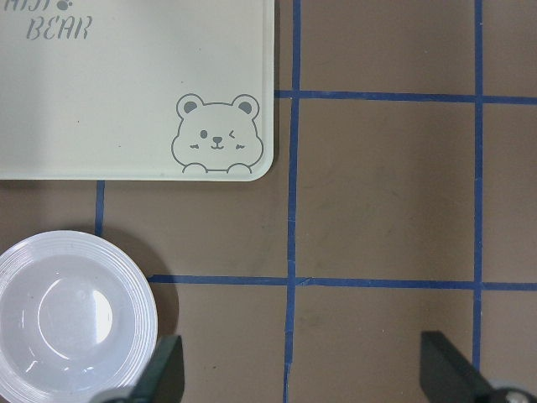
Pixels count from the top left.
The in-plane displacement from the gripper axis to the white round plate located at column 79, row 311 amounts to 25.2 cm left and 11.5 cm down.
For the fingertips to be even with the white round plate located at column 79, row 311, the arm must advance 31.7 cm.
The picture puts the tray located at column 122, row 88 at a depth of 50.0 cm.
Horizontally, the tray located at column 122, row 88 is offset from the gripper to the left.
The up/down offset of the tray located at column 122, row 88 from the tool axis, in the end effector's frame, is 16.4 cm up.
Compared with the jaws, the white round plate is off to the left.
